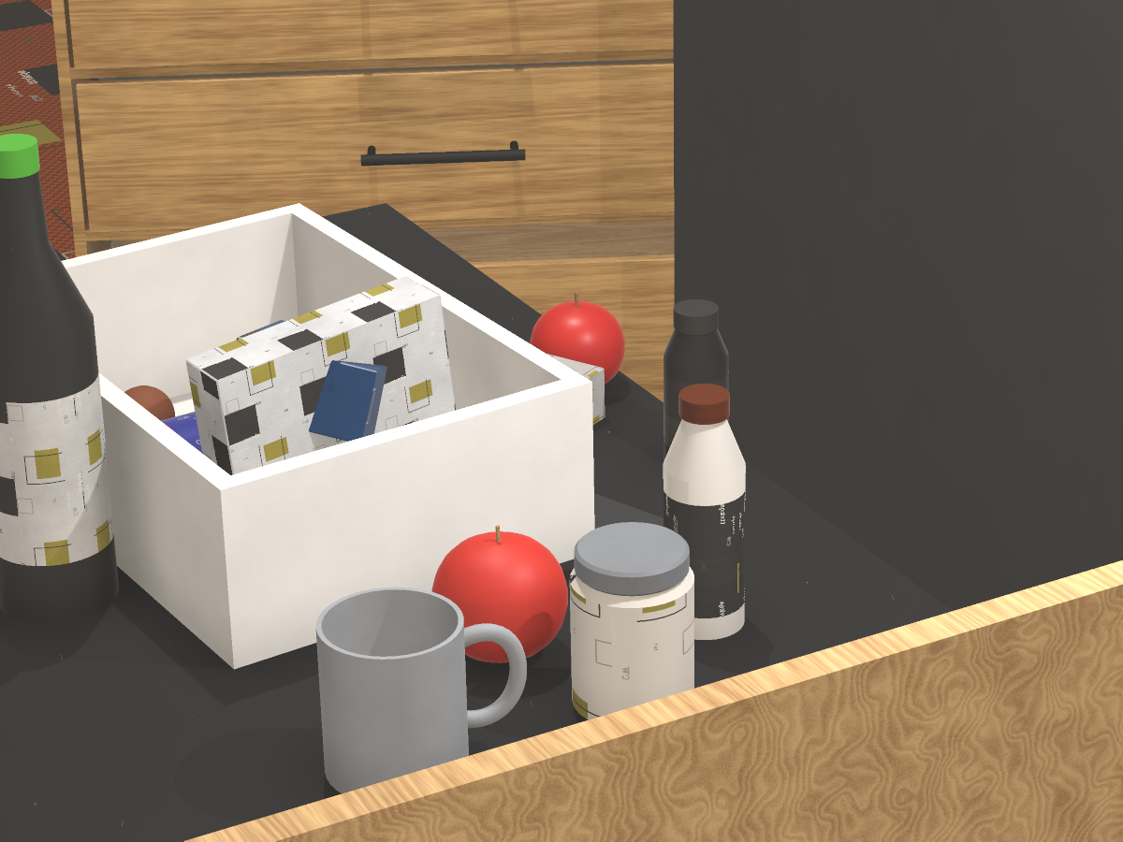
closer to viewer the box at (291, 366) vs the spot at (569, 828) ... spot at (569, 828)
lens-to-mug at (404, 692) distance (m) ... 1.63
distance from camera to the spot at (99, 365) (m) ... 2.10
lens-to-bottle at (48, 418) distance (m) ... 1.80
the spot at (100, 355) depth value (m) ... 2.10
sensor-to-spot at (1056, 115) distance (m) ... 2.12
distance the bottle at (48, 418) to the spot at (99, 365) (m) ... 0.31
